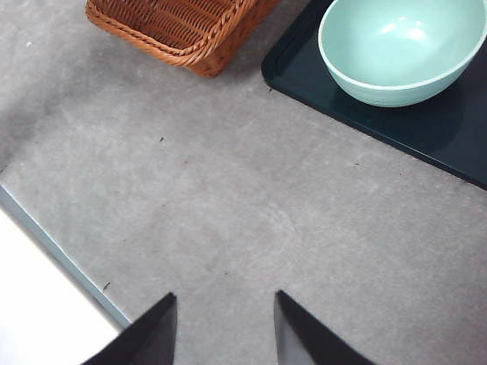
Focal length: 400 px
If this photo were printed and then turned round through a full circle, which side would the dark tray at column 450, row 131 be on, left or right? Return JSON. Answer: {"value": "right"}
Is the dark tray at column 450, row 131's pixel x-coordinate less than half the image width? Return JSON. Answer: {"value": "no"}
